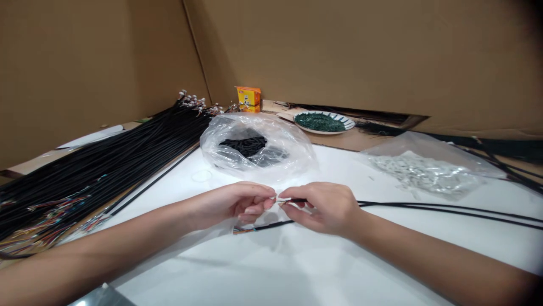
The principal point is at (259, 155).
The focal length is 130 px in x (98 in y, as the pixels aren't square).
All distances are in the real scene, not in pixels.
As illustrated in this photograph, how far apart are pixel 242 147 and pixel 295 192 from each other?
215 millimetres

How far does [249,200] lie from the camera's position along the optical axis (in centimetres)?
18.8

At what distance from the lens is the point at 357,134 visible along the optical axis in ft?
1.292

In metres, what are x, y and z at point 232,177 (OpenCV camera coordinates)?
(-0.056, 0.060, 0.273)

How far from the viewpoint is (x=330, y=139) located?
1.232 ft

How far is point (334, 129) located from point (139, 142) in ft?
1.662

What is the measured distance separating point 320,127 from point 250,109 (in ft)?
0.839

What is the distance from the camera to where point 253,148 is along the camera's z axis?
0.334m

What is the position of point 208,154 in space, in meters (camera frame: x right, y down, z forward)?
(-0.097, -0.003, 0.254)

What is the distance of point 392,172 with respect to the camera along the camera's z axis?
10.76 inches

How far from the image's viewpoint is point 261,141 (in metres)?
0.348

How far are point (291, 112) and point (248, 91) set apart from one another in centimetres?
18.8

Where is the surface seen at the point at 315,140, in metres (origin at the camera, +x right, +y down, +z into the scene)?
(0.155, -0.056, 0.370)

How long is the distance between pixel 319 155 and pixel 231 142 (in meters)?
0.222

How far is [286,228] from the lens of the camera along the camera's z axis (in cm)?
19.1

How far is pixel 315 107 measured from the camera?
1.775 ft

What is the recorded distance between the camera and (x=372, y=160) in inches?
12.01
